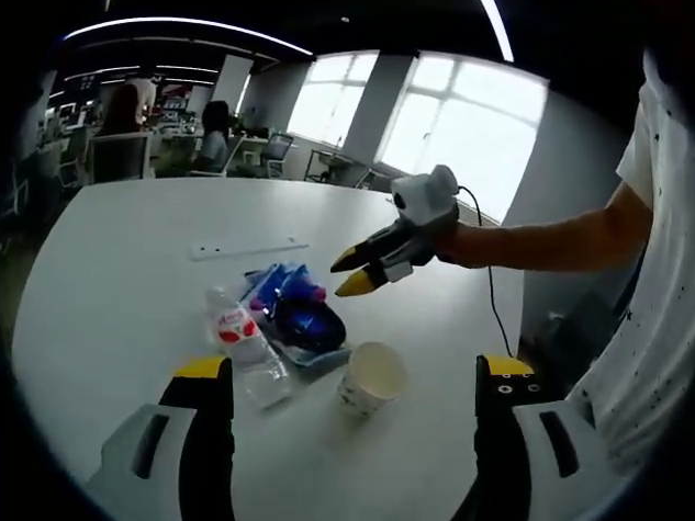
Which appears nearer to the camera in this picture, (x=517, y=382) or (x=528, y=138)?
(x=517, y=382)

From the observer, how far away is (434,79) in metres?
2.065

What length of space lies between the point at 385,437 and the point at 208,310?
0.977ft

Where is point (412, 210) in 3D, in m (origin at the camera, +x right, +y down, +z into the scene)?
(0.076, -0.060, 0.262)

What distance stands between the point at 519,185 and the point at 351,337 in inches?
89.09

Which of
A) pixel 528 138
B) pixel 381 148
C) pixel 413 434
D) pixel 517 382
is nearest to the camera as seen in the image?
pixel 517 382

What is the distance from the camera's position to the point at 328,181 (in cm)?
298.9

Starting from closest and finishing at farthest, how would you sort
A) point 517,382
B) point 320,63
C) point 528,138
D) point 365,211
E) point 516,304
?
point 517,382
point 516,304
point 365,211
point 528,138
point 320,63

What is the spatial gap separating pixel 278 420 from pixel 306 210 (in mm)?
699

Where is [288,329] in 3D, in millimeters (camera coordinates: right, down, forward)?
(-78, 91, 289)

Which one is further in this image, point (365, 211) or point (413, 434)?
point (365, 211)

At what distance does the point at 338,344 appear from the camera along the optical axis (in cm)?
31.0

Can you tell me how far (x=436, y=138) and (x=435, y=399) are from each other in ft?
8.827

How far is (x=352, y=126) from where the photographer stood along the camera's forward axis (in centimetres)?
290.5

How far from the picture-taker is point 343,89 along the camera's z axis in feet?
9.877

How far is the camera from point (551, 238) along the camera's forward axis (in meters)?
0.218

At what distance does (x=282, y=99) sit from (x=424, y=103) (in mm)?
3350

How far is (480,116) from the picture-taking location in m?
1.843

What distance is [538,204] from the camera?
5.147ft

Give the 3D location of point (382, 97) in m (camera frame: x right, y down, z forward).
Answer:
(0.452, -2.177, 2.505)

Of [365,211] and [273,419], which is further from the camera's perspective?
[365,211]

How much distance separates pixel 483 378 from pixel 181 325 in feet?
1.124

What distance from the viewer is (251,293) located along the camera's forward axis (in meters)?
0.333
